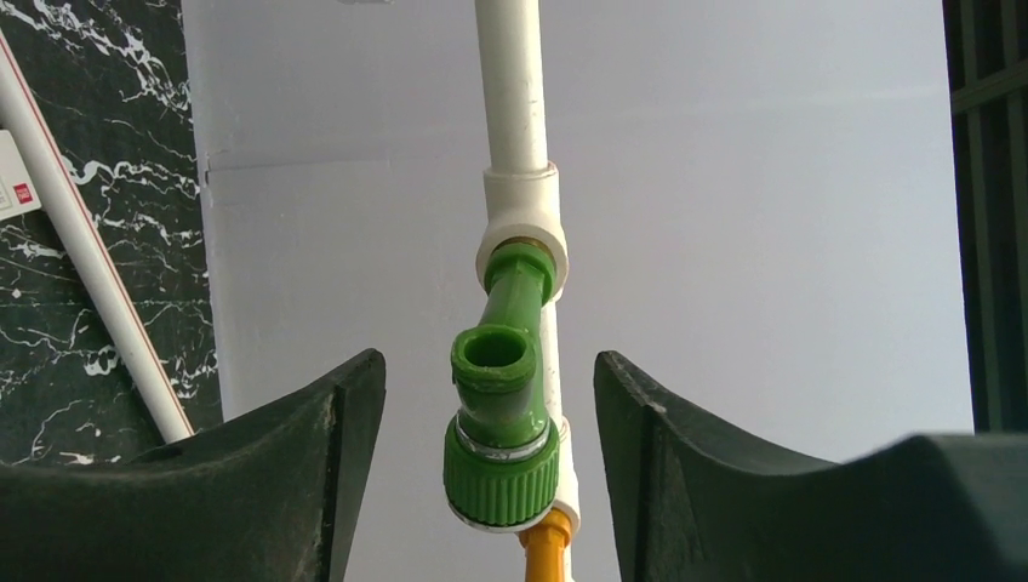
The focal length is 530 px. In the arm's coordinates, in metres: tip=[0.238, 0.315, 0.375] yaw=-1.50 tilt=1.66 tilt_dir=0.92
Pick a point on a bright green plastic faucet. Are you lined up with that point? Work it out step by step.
Bright green plastic faucet: at (500, 414)
Going straight down, the gripper lands at: (487, 358)
Offset right in the picture ~ 0.016 m
Offset up in the picture ~ -0.005 m
Picture right, in the arm's axes = (cos(yaw), sin(yaw)) = (cos(-1.50), sin(-1.50)) = (0.071, -0.997)
Picture up, in the arm's axes = (-sin(yaw), cos(yaw)) = (0.997, 0.071)
Move = offset right * picture right + offset up * picture up = 0.016 * (0.071, -0.997) + (-0.005) * (0.997, 0.071) = (-0.004, -0.016) m
New position = tip + move = (0.238, 0.315) + (-0.004, -0.016) = (0.234, 0.299) m
Distance to move = sqrt((-0.004)**2 + (-0.016)**2) = 0.016 m
Lined up (within 0.02 m)? 0.016 < 0.02, so yes
